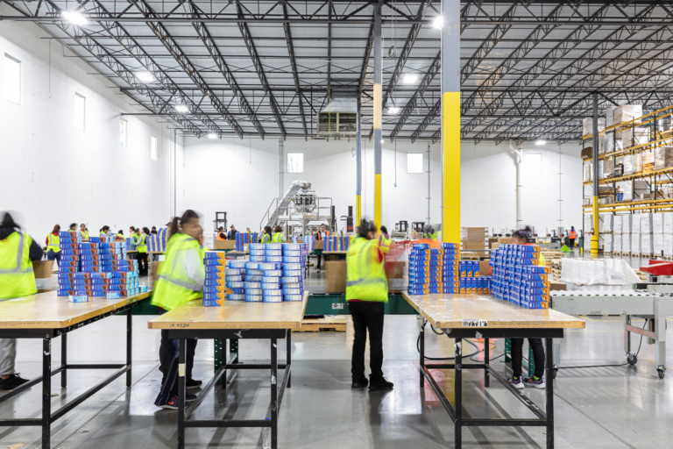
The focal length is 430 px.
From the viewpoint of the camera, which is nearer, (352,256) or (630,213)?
(352,256)

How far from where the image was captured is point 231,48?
17.2 m

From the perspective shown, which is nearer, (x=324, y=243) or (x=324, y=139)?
(x=324, y=243)

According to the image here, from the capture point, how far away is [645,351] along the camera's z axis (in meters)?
6.76

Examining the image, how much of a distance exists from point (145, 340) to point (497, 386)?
18.5ft

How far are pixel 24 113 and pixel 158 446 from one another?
1466cm

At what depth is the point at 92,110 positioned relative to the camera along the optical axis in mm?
18750

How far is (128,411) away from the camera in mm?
4406

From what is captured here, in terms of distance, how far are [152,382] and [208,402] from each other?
1.07m

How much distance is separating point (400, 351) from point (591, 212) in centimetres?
2311

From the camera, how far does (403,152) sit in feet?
103

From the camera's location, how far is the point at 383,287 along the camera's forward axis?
470 cm

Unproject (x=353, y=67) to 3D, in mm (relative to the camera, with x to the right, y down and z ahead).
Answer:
(767, -7018, 19125)

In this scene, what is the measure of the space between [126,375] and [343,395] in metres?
2.64

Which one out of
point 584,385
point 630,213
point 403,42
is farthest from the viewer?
point 630,213

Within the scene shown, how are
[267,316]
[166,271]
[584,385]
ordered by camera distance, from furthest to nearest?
[584,385]
[166,271]
[267,316]

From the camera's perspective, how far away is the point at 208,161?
3012 centimetres

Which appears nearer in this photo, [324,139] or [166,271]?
[166,271]

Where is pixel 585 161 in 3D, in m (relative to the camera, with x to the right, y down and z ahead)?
(13.82, -3.47, 23.62)

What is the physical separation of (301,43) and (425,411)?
15385mm

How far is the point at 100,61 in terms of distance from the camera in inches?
725

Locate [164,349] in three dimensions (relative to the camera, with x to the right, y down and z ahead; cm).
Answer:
(-172, 125, 425)

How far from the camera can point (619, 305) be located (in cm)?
512
